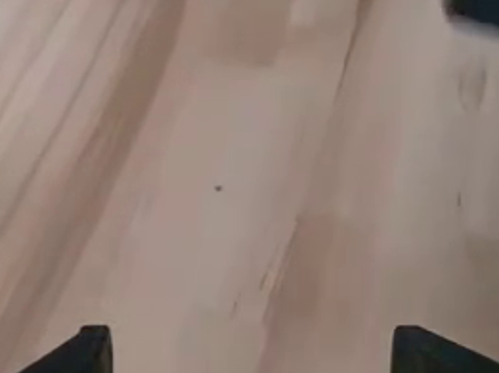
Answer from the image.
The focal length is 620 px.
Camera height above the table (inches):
12.4
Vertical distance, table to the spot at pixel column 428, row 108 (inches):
0.0
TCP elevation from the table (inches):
8.2
